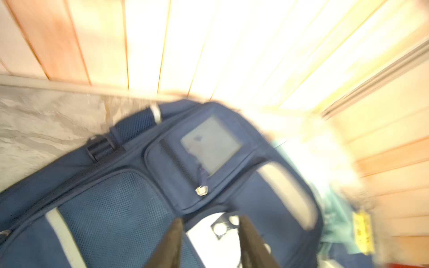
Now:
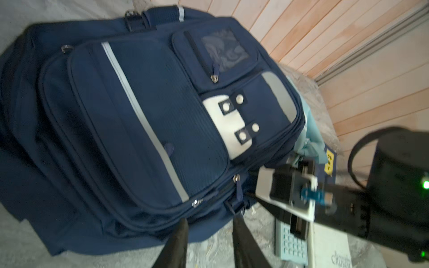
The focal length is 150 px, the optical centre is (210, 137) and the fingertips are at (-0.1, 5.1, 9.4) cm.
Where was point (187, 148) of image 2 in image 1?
out of view
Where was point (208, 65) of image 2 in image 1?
[192, 174]
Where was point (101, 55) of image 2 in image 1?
[45, 232]
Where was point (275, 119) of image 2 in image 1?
[287, 229]
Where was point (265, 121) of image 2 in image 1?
[276, 235]
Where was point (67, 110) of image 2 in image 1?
out of view
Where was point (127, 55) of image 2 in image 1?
[83, 212]
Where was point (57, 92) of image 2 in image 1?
out of view
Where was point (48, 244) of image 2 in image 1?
out of view
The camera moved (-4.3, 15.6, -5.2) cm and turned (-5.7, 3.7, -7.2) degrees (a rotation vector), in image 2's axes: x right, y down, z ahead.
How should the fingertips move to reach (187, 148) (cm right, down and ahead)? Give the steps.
In image 1: out of view, so can't triangulate
Estimated depth ≈ 21.2 cm
Right of the camera ≈ -3.3 cm
Down from the camera ≈ 1.4 cm
Offset = (right, down, depth) - fingertips = (-3.3, 1.4, 21.2) - (-0.1, 5.1, 9.4) = (-3.2, -3.7, 11.8) cm
Between the fingers? no
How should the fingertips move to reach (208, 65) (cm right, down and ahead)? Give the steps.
In image 1: (192, 174)
Lens distortion: small
Without the rotation = (192, 174) rotated by (5.7, -3.7, 7.2) degrees = (179, 156)
Disparity in y = 156 - 65 = 91 px
Pixels from centre = 156 - 137 = 19 px
Depth = (focal length · move down - pixels from centre · move ahead) / disparity = (150 · 15.6 - 19 · (-5.2)) / 91 = (2340 - (-98.8)) / 91 = 2438.8 / 91 = 26.8 cm
Right of the camera ≈ -0.3 cm
Down from the camera ≈ -12.0 cm
Offset = (right, down, depth) - fingertips = (-0.3, -12.0, 26.8) - (-0.1, 5.1, 9.4) = (-0.2, -17.1, 17.4) cm
Between the fingers? no
